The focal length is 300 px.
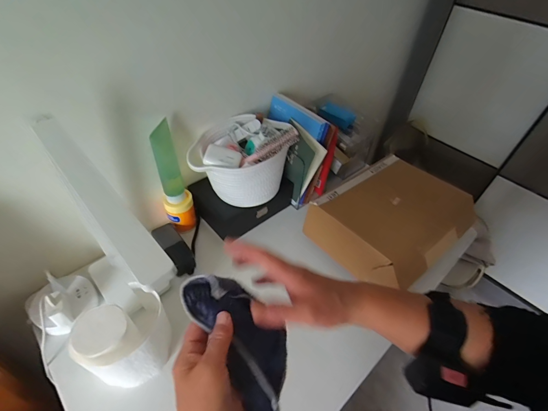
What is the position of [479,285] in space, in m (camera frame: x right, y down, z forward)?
(1.067, 0.417, 1.569)

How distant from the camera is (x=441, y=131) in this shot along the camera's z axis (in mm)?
1419

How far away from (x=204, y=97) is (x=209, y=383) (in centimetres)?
64.3

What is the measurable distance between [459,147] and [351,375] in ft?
4.21

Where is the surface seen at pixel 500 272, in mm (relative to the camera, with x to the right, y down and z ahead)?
(1115, 329, 1487)

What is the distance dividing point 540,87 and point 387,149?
1.875ft

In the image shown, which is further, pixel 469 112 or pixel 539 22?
pixel 469 112

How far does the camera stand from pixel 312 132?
0.78m

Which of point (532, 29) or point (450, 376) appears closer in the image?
point (450, 376)

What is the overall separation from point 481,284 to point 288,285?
1.67 m

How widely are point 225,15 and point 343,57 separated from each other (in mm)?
1001

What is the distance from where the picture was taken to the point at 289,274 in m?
0.32

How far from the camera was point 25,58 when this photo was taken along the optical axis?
47.8cm

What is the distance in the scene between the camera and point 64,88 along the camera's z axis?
20.83 inches

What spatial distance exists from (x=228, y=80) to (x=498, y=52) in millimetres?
974

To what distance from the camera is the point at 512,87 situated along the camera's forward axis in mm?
1115

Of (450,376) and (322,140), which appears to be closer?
(450,376)

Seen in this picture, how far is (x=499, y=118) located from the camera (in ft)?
4.12

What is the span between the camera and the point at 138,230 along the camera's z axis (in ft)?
0.92

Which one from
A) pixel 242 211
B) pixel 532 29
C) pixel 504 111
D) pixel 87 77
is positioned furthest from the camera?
pixel 504 111

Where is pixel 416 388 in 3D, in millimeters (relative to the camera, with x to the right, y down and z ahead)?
(135, 173, 286)

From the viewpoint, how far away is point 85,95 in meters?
0.56

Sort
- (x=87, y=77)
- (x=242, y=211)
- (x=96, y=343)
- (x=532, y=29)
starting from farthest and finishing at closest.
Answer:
(x=532, y=29) > (x=242, y=211) > (x=87, y=77) > (x=96, y=343)
